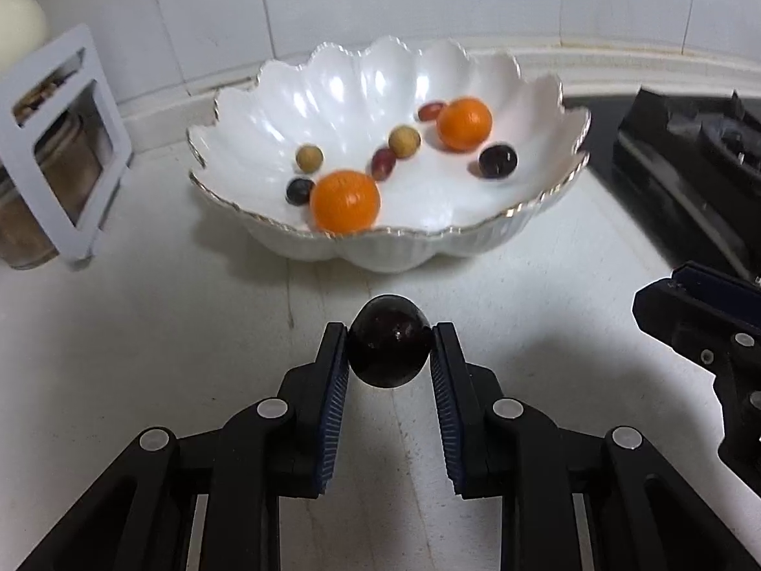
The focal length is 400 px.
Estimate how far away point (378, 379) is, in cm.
11.4
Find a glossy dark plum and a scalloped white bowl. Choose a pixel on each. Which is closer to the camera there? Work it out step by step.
Glossy dark plum: pixel (389, 344), depth ≈ 11.0 cm
Scalloped white bowl: pixel (277, 117), depth ≈ 33.0 cm
Compare the depths: 11.0 < 33.0
Closer: glossy dark plum
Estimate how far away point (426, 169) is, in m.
0.31
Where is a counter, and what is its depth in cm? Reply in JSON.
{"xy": [167, 344], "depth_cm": 21.4}
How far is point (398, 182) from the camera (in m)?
0.30
